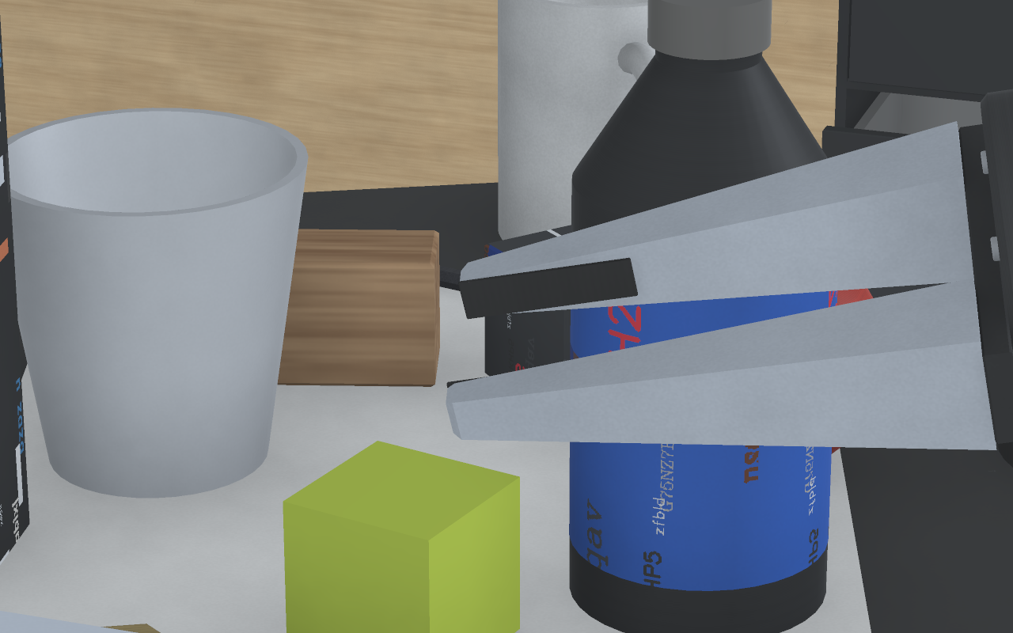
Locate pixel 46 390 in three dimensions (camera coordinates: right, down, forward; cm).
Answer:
(-12.5, 2.0, 95.6)

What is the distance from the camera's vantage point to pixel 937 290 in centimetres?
72.2

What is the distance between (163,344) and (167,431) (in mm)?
27

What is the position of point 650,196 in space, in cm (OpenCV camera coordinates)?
(3.4, -2.9, 84.1)

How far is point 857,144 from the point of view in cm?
259.4

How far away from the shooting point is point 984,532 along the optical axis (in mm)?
939

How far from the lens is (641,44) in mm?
1084

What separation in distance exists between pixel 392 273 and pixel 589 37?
0.121 metres

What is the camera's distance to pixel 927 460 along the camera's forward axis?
3.219 ft

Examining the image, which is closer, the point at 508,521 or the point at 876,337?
the point at 876,337

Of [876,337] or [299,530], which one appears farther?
[299,530]

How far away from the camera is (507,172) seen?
112.6 cm

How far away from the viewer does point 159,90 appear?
3627 millimetres

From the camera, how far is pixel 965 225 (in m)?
0.762

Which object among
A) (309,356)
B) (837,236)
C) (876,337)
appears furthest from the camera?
(309,356)

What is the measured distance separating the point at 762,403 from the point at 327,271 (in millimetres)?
312
